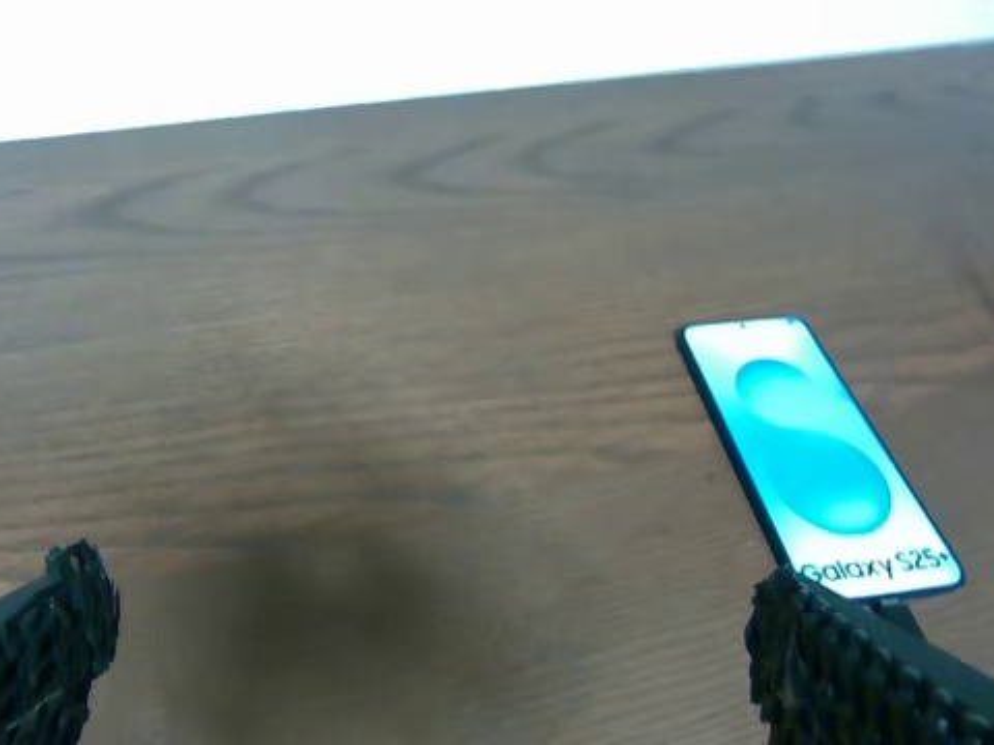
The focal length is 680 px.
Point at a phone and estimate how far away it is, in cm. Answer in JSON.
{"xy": [852, 530], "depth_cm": 29.5}
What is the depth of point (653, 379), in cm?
35.6
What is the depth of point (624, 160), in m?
0.488
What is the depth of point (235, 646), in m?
0.260
